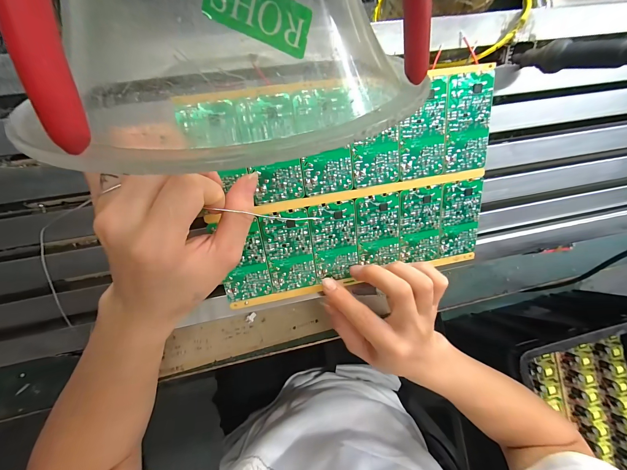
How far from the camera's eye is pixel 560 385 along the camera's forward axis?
0.592 m

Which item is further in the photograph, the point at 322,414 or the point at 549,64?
the point at 322,414

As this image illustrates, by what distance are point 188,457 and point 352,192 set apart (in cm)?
133.7

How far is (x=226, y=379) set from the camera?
0.459 m

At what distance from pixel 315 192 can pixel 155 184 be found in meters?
0.113

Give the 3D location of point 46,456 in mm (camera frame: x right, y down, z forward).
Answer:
(-231, 192, 230)

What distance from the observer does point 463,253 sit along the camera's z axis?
10.42 inches

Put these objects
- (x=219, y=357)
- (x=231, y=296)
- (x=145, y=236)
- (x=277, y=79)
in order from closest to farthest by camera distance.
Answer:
1. (x=145, y=236)
2. (x=277, y=79)
3. (x=231, y=296)
4. (x=219, y=357)

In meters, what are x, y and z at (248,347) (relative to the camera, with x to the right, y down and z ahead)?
(-0.073, 0.127, 0.298)

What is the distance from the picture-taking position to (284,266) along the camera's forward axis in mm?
233

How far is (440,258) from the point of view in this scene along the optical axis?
0.859 feet

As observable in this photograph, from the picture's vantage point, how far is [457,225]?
0.252 metres

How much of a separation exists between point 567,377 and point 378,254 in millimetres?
689

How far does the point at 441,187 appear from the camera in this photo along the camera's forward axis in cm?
23.3

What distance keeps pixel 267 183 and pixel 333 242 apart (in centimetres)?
7.6

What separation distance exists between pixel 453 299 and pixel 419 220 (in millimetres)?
161

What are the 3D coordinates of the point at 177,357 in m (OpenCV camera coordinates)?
(-0.147, 0.132, 0.287)

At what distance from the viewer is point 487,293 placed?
33.7cm

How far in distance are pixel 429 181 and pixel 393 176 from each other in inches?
1.33

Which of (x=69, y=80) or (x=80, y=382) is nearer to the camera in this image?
(x=69, y=80)

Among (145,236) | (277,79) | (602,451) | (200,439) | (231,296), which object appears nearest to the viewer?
(145,236)

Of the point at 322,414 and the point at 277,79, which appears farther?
the point at 322,414

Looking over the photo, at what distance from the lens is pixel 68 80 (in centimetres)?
6.4
